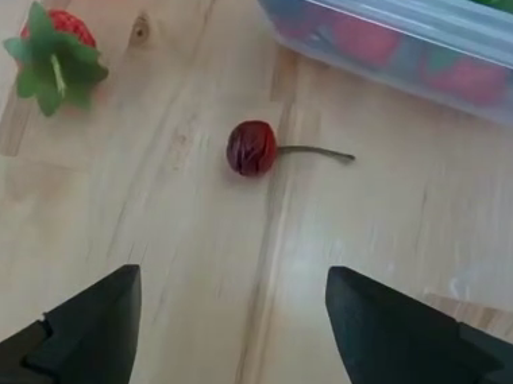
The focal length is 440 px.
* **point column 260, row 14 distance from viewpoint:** 198 millimeters
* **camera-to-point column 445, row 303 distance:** 174 millimeters
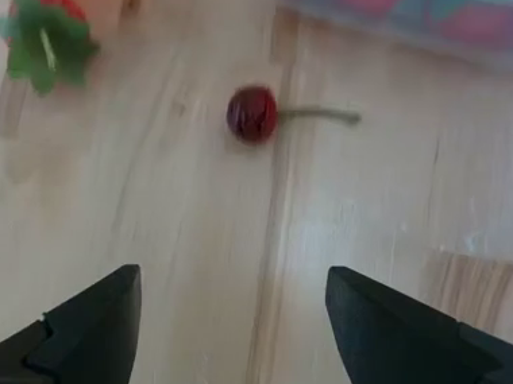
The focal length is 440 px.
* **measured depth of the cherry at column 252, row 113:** 161 millimeters
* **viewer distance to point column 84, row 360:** 63 millimeters
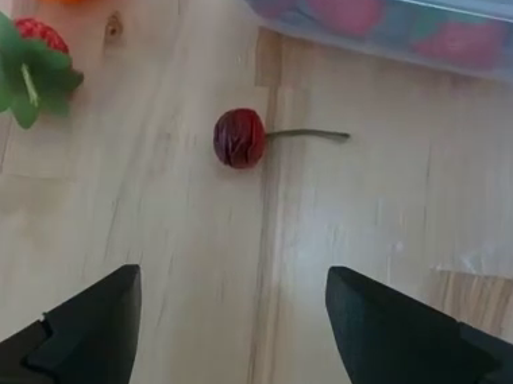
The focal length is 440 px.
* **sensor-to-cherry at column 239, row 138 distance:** 157 millimeters
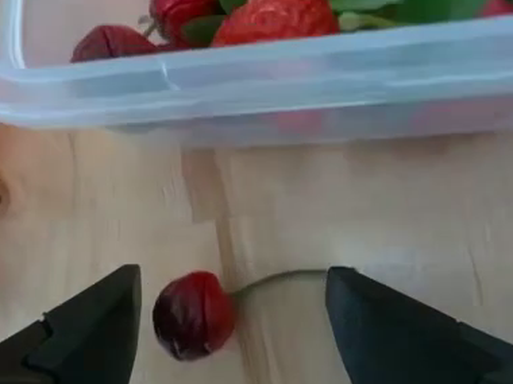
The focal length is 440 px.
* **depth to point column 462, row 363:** 65 millimeters
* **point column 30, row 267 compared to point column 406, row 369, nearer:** point column 406, row 369
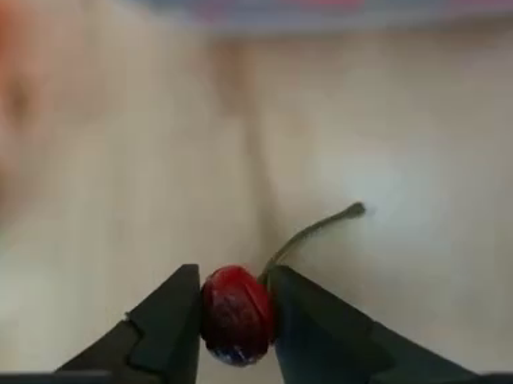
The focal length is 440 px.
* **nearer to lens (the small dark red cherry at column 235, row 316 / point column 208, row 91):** the small dark red cherry at column 235, row 316
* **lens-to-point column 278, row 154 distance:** 121 millimeters
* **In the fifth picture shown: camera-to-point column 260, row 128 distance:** 123 millimeters
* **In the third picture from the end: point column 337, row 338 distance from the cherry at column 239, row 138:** 81 millimeters
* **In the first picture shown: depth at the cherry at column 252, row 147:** 164 millimeters
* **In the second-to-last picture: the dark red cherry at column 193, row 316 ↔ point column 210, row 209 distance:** 32 millimeters
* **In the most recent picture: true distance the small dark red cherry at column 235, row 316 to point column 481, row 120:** 79 millimeters
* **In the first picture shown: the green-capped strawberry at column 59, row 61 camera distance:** 155 millimeters
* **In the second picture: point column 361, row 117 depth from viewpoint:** 179 millimeters
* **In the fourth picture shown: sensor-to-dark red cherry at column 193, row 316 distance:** 104 millimeters
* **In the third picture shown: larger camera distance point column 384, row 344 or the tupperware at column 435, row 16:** the tupperware at column 435, row 16
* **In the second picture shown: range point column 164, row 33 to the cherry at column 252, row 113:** 58 millimeters
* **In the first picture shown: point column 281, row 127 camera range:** 186 millimeters
